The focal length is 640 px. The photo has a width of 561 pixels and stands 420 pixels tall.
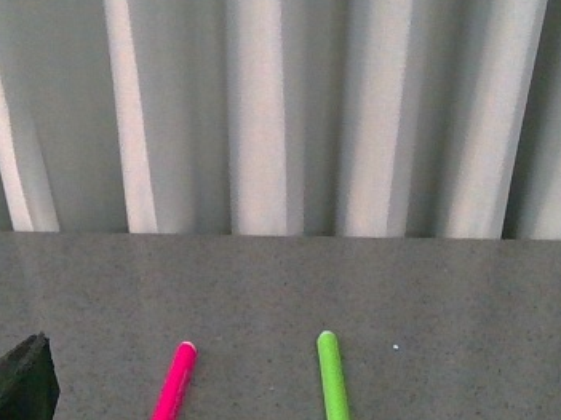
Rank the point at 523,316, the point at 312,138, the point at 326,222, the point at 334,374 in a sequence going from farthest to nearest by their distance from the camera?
the point at 326,222
the point at 312,138
the point at 523,316
the point at 334,374

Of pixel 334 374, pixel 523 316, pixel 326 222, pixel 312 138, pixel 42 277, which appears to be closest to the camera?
pixel 334 374

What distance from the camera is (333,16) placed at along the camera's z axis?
59.3 centimetres

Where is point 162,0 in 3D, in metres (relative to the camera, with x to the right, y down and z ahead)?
(-0.106, -0.187, 0.563)

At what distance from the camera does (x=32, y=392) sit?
0.298 ft

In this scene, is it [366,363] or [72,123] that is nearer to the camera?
[366,363]

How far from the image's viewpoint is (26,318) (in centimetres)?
53.4

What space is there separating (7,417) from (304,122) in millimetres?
551

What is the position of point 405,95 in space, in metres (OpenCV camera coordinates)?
(0.113, -0.105, 0.587)

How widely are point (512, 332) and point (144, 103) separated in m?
0.380

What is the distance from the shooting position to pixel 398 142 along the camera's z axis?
2.007ft

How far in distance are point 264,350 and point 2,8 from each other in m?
0.371

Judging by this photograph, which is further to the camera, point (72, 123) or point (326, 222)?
point (326, 222)

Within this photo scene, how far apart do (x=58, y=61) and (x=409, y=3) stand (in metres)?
0.331

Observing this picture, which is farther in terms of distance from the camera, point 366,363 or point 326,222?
point 326,222

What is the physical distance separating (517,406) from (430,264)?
0.194 m

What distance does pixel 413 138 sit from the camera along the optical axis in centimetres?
62.1

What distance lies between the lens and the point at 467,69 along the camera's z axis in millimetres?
602

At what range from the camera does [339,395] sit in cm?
44.5

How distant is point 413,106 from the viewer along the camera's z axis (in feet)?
1.965

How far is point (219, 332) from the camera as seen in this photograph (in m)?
0.523

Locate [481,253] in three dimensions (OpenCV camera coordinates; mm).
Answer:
(202, 43, 647)

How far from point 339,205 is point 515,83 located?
0.685 feet
